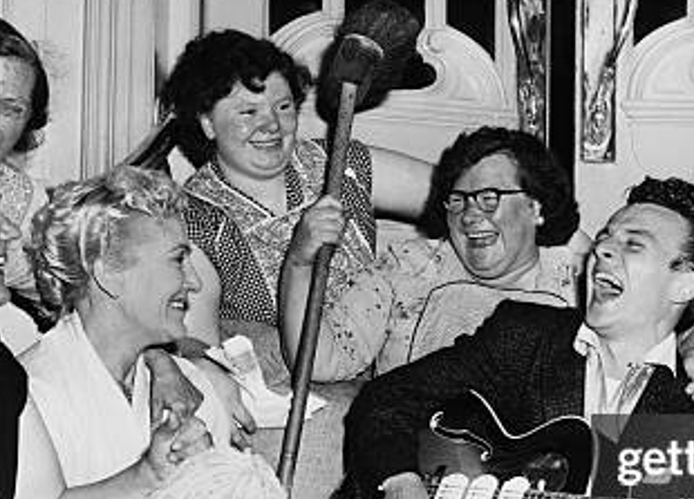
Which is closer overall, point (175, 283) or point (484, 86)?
point (175, 283)

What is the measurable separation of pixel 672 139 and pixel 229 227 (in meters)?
1.05

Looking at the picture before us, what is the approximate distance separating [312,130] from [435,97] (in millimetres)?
292

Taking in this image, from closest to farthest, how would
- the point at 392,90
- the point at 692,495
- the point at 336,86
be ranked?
the point at 692,495
the point at 336,86
the point at 392,90

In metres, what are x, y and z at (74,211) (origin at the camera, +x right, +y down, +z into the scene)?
(-0.37, -0.05, 2.91)

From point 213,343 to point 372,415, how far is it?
0.43 metres

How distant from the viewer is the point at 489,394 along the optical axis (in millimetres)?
2871

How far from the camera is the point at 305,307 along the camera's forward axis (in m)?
3.12

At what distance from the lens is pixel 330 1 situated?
3948mm

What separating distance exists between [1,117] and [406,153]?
101 cm

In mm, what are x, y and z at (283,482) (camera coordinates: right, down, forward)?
(-83, 303, 2712)

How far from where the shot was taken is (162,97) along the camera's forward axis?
3.61 meters

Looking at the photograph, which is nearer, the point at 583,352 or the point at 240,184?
the point at 583,352

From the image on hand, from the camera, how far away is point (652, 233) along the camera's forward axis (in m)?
2.95

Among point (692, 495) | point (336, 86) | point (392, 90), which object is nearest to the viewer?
point (692, 495)

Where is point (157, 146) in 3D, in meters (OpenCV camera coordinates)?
(-0.31, -0.17, 3.49)

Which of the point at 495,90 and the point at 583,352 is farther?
the point at 495,90

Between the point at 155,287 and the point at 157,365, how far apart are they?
0.11 m

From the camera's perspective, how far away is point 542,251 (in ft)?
11.1

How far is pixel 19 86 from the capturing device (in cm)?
317

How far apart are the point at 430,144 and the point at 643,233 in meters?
1.04

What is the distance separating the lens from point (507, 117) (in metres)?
4.03

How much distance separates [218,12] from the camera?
3849 millimetres
